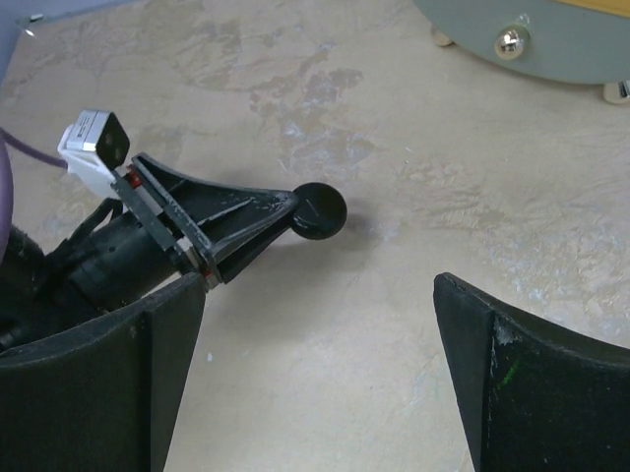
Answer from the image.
Taking 80 centimetres as the threshold, is the point at (x=292, y=301) beyond it from the camera?
a. Yes
b. No
Answer:
b
dist the point at (x=235, y=46) to the point at (x=538, y=260)?
a. 60 centimetres
b. 40 centimetres
Answer:
b
whether the point at (x=235, y=46) is farther from the viewer than the point at (x=609, y=228)
a. No
b. Yes
Answer:
b
Check whether the point at (x=515, y=36) lies at a greater depth than the point at (x=35, y=104).
a. Yes
b. No
Answer:
b
